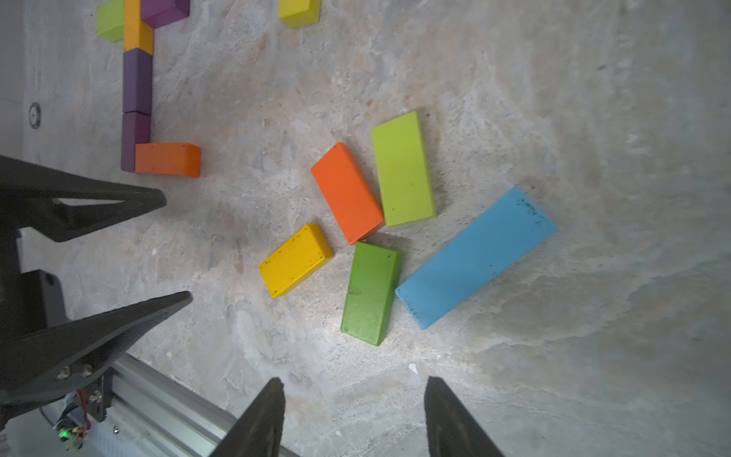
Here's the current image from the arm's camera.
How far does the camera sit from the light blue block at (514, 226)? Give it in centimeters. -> 13.5 cm
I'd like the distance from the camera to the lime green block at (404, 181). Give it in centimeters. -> 15.9 cm
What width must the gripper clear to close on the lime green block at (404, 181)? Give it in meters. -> 0.030 m
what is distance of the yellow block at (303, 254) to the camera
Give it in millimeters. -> 193 mm
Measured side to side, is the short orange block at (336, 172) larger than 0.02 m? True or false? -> true
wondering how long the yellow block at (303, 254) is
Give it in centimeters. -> 6.2 cm
